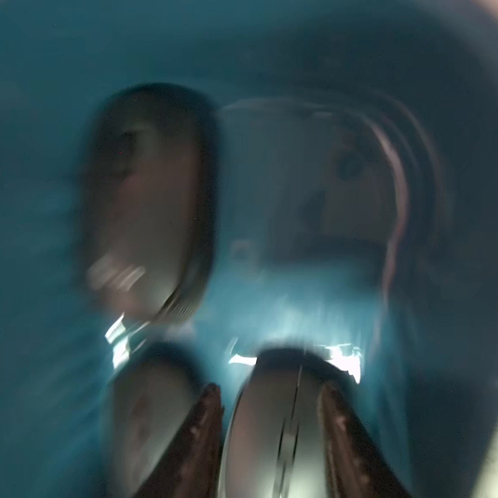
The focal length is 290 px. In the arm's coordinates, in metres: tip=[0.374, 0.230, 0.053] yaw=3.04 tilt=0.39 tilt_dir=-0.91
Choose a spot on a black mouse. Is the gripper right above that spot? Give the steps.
Black mouse: at (149, 174)
Where the gripper would land: (295, 338)
Gap right in the picture ≈ -0.054 m
Gap up in the picture ≈ 0.069 m
Picture right, in the arm's axes = (cos(yaw), sin(yaw)) = (cos(3.04), sin(3.04)) = (-0.995, 0.101)
Picture up, in the arm's axes = (-sin(yaw), cos(yaw)) = (-0.101, -0.995)
Move = gap right · picture right + gap up · picture up = -0.054 · (-0.995, 0.101) + 0.069 · (-0.101, -0.995) = (0.047, -0.074) m
Target = tip + move = (0.374, 0.230) + (0.047, -0.074) = (0.421, 0.156) m
Length of the move = √(0.047² + (-0.074)²) = 0.088 m
Lined up (within 0.02 m)? 0.088 ≥ 0.02, so no
